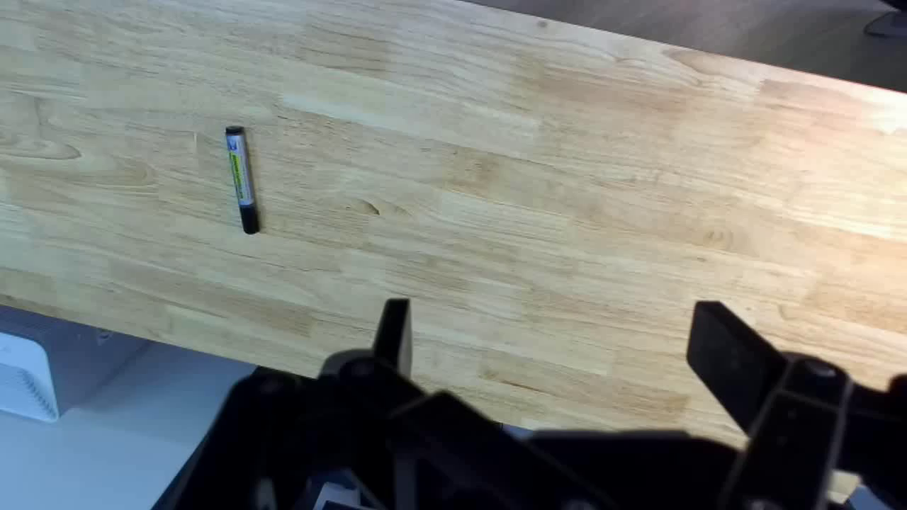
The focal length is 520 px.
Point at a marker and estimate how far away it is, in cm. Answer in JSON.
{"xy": [241, 179], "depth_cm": 60.0}
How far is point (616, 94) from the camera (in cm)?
52.0
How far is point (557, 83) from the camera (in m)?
0.52
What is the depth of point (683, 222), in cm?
57.0
